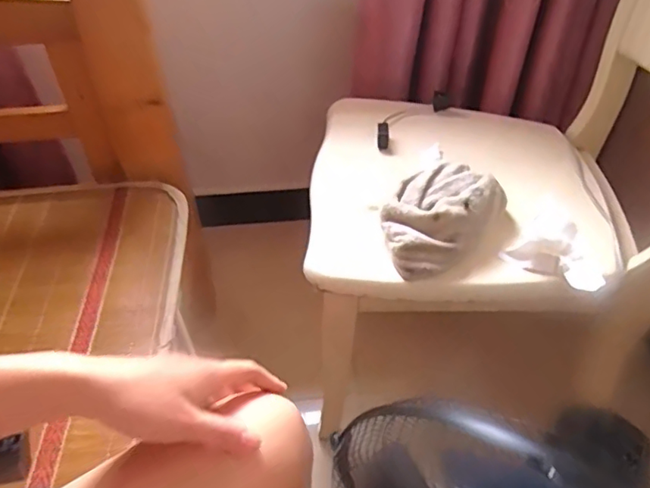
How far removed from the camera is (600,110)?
34.23 inches

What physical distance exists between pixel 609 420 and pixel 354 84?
2.370 ft

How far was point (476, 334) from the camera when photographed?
0.90 metres

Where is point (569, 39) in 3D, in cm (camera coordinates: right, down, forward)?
(41.2, -34.6, 92.4)

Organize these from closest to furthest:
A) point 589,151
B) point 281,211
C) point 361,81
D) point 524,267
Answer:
point 524,267 < point 589,151 < point 361,81 < point 281,211

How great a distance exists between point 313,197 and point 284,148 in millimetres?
570

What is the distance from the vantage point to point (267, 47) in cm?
122.5

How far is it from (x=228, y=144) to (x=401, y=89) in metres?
0.46

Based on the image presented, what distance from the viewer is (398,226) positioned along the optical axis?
656 millimetres

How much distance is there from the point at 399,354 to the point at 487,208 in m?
0.36

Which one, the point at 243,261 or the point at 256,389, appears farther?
the point at 243,261

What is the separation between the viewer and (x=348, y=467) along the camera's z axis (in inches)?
22.97

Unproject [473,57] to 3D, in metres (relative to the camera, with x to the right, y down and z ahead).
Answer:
(0.277, -0.347, 1.021)

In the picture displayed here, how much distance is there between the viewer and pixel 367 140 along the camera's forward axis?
2.791ft

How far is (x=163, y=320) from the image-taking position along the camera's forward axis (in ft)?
2.33

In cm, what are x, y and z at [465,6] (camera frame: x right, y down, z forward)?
(24.4, -41.2, 95.1)

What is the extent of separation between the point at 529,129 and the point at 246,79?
25.93 inches

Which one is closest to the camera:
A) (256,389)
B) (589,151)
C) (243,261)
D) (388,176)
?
(256,389)

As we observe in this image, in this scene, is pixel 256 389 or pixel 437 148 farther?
pixel 437 148

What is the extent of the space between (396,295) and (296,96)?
2.495 ft

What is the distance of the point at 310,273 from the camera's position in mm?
673

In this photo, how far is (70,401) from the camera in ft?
1.13

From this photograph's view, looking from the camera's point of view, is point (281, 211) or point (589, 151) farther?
point (281, 211)
